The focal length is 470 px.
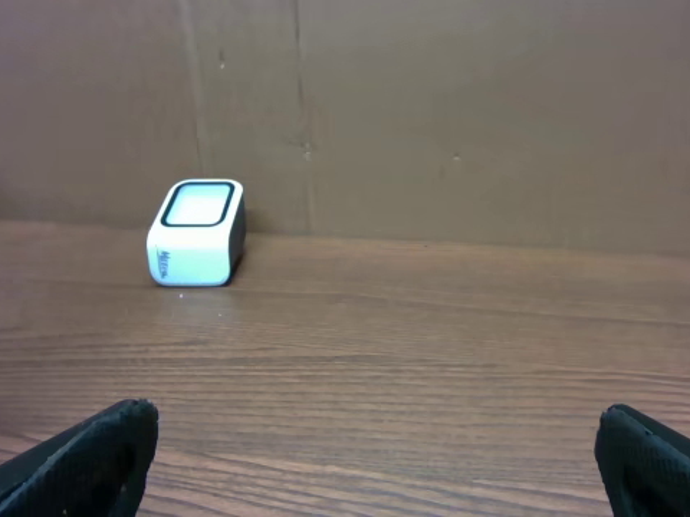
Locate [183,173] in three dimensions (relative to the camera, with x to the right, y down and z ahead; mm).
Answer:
(-222, -118, 659)

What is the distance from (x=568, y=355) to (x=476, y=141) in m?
0.280

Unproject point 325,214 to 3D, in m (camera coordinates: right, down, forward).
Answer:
(-0.025, -0.059, 0.637)

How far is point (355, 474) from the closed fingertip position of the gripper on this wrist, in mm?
226

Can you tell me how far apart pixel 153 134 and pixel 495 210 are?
46.6 centimetres

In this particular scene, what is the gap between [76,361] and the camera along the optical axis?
1.364 ft

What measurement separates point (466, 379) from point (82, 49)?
0.620m

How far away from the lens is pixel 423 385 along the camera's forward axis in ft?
1.203

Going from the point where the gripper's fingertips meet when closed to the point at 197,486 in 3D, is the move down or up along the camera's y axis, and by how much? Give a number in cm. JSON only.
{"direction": "down", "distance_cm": 10.7}

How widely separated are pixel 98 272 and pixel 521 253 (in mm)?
512

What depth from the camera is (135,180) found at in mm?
681

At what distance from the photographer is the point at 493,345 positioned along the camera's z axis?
0.408 meters

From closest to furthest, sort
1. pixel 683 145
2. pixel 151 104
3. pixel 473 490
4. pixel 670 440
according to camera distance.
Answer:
pixel 670 440
pixel 473 490
pixel 683 145
pixel 151 104

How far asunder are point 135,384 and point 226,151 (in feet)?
1.132

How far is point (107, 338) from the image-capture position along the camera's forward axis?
0.445 metres

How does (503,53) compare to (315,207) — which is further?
(315,207)

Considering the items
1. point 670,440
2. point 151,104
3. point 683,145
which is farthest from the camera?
point 151,104

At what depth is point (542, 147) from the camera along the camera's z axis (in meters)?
0.538

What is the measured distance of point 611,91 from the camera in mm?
496

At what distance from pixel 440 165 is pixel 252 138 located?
0.807 feet

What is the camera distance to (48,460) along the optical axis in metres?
0.071

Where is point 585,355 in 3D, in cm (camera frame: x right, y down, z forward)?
(20.9, 8.4, 38.9)

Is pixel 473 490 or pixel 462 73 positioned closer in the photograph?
pixel 473 490

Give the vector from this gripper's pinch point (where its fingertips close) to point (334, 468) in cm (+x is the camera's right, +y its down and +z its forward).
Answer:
(-1.3, 10.1, 20.7)

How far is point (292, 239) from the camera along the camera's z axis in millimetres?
639

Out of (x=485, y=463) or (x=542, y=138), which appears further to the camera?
(x=542, y=138)

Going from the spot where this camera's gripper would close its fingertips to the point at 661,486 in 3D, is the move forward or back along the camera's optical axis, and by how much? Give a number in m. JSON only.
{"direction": "back", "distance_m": 0.024}
